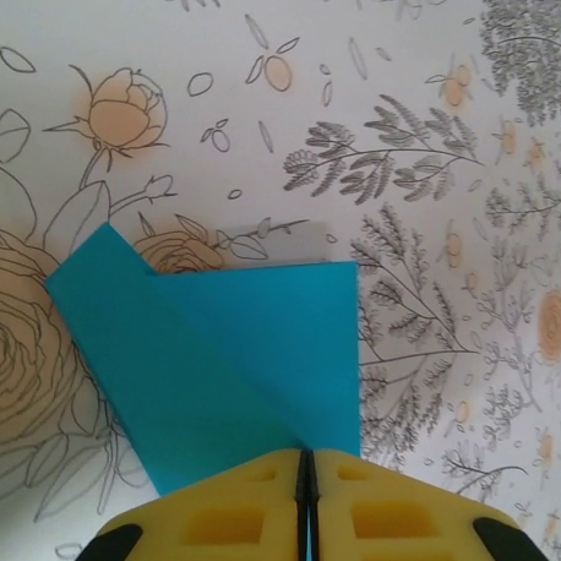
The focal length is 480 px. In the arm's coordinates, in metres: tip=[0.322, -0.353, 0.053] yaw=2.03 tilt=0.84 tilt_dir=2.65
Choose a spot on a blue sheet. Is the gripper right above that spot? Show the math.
Blue sheet: at (235, 355)
Where the gripper would land: (247, 445)
Error right in the image ≈ 0.004 m
Error up in the image ≈ 0.019 m
Image right, in the arm's axes = (cos(yaw), sin(yaw)) = (cos(2.03), sin(2.03)) = (-0.443, 0.896)
Image up, in the arm's axes = (-sin(yaw), cos(yaw)) = (-0.896, -0.443)
Move = error right × image right + error up × image up = 0.004 × (-0.443, 0.896) + 0.019 × (-0.896, -0.443) = (-0.019, -0.005) m
Goal = tip + move = (0.322, -0.353) + (-0.019, -0.005) = (0.303, -0.358) m
Distance to move = √((-0.019)² + (-0.005)²) = 0.01965 m
Lined up (within 0.02 m)? 0.01965 < 0.02, so yes
